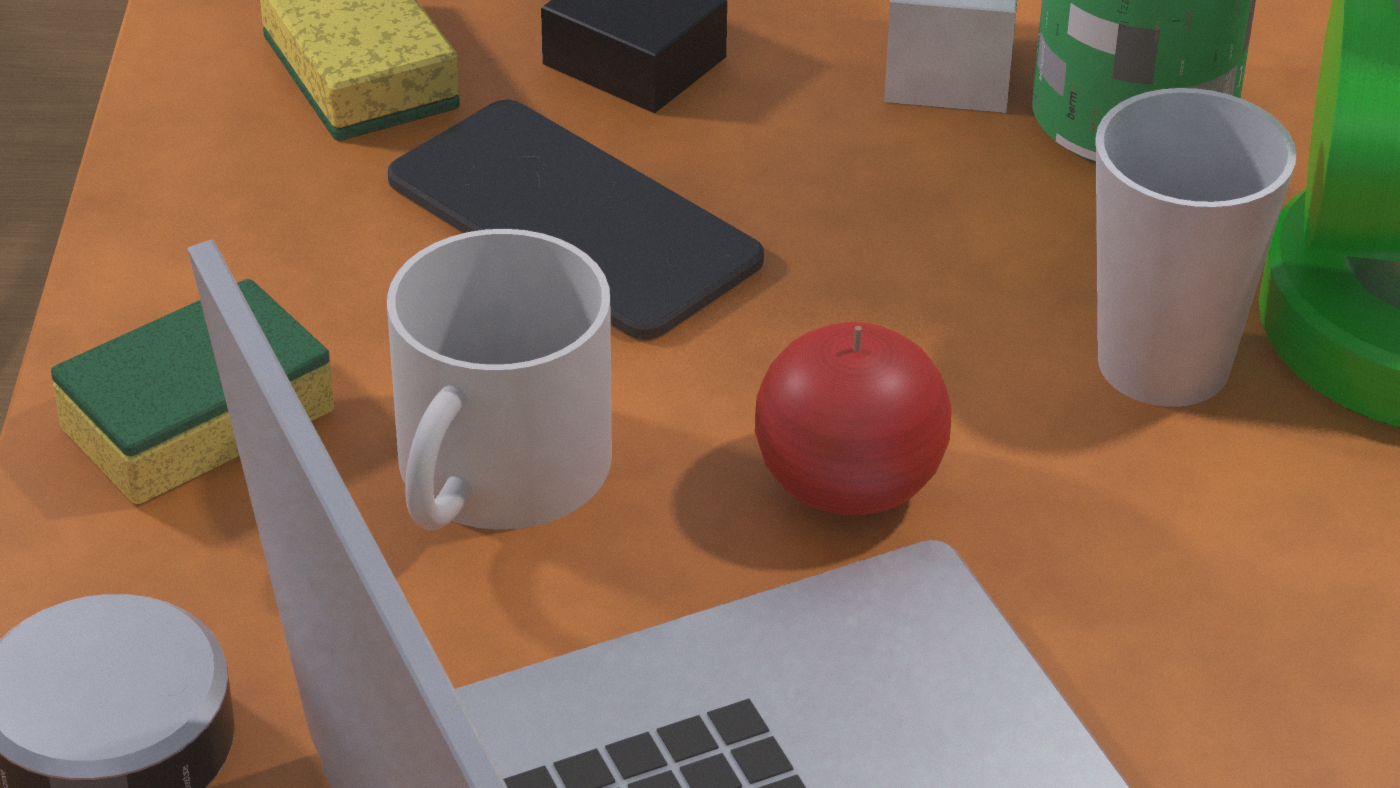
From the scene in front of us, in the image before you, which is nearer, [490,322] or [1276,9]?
[490,322]

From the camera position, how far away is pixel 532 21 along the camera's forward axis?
54.24 inches

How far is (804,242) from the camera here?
4.128 ft

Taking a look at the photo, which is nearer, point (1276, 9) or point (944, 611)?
point (944, 611)

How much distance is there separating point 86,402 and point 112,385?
1.3 centimetres

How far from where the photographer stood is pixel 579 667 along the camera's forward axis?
3.470 ft

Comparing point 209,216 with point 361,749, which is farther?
point 209,216

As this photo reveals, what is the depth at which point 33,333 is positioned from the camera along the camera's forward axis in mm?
1209

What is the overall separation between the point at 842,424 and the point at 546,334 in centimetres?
13.6

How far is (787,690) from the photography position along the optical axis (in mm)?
1051

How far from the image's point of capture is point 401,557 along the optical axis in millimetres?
1115

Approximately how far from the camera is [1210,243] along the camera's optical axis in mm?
1118

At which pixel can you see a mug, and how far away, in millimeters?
(500, 414), 1090 millimeters

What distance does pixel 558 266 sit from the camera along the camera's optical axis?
3.730 ft

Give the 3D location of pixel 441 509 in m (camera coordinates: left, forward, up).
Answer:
(0.093, 1.094, -0.042)

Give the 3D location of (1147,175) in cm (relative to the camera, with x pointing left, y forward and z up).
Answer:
(-17.3, 117.7, 8.5)

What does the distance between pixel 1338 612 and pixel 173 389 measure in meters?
0.437

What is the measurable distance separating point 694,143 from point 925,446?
0.846 feet
